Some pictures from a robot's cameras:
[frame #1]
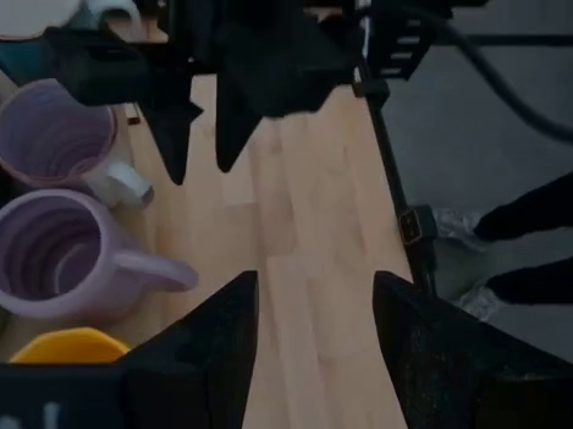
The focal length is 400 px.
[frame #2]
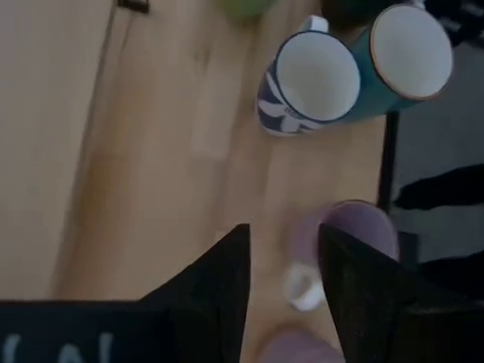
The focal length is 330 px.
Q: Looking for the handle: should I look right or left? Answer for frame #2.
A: right
